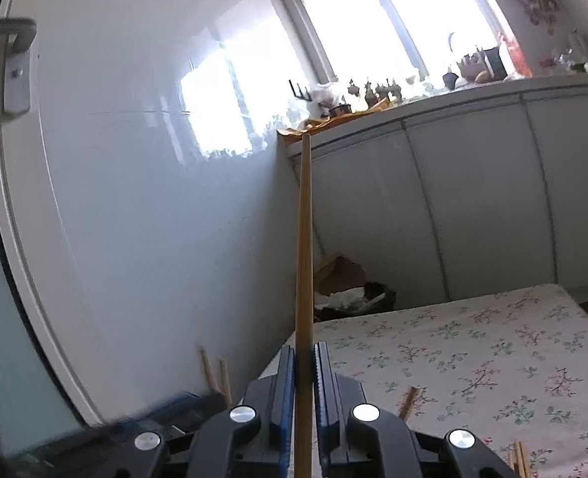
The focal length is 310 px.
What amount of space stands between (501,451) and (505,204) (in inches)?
30.75

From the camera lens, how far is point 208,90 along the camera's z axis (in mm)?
754

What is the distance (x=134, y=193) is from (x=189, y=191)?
0.142 m

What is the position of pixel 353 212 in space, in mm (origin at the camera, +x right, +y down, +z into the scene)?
(196, -90, 1002)

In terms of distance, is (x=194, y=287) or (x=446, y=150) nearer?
(x=194, y=287)

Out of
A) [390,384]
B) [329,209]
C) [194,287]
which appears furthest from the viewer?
[329,209]

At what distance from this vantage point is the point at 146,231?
0.517m

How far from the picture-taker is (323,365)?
96mm

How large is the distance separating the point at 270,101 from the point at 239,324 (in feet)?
2.587

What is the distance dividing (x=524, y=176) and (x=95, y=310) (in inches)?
42.69

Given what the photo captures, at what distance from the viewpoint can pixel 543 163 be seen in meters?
0.678

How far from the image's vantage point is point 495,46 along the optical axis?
1.053 metres

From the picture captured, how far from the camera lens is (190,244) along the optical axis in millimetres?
603

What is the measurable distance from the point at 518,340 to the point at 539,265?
603 mm

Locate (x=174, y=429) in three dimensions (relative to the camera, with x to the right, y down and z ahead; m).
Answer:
(-0.051, 0.078, 0.104)

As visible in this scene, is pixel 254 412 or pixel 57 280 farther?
pixel 57 280

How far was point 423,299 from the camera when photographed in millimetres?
959

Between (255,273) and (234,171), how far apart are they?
0.882 ft

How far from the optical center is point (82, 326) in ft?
0.881

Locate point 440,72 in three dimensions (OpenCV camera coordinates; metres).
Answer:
(0.722, -0.876, 1.277)

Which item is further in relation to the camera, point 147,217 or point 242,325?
point 242,325

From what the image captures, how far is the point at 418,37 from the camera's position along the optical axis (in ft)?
4.208

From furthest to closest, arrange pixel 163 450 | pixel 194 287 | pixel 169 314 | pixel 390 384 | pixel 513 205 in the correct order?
pixel 513 205, pixel 194 287, pixel 169 314, pixel 390 384, pixel 163 450
